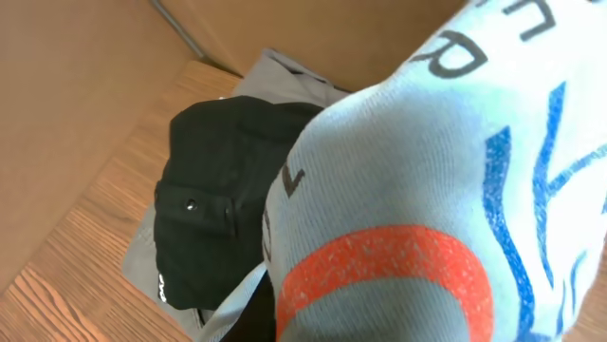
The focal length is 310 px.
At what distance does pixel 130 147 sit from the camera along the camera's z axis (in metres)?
0.461

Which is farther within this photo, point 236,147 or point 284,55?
point 284,55

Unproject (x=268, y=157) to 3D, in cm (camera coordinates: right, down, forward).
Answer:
(-3.0, -1.2, 25.5)

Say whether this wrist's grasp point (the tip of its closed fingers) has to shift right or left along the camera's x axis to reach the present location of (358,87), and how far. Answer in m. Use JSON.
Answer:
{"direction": "right", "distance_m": 0.055}

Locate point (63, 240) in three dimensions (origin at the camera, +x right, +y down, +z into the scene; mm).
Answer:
(-333, 95, 420)

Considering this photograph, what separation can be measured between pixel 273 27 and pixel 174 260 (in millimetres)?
237

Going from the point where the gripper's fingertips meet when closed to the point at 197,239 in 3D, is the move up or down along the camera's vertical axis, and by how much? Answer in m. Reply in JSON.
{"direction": "down", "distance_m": 0.026}

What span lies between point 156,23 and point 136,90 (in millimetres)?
99

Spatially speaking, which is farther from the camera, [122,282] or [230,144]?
[122,282]

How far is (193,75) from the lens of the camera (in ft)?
1.620

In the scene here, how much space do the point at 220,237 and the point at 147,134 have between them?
28.2cm

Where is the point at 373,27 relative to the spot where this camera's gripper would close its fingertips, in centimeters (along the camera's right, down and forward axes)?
(5.2, -14.2, 13.4)

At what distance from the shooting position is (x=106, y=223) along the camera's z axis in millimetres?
417

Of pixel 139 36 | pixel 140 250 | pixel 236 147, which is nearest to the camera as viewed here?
pixel 236 147

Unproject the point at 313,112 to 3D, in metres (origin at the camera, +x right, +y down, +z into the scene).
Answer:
(0.008, -0.052, 0.272)

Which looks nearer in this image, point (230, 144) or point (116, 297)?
point (230, 144)

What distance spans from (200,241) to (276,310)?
225 mm

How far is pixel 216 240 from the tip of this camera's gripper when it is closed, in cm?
18.9

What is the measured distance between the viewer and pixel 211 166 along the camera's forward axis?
0.275 meters

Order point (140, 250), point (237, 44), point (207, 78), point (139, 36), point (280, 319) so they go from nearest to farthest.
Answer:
point (280, 319)
point (140, 250)
point (237, 44)
point (139, 36)
point (207, 78)

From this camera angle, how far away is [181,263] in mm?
274

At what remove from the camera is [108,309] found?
0.370 meters

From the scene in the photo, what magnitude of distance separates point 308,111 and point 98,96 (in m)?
0.311

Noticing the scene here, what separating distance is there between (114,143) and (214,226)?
291 mm

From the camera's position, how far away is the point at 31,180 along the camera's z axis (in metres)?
0.381

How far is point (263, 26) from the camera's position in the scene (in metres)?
0.303

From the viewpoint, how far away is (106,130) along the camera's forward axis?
17.12 inches
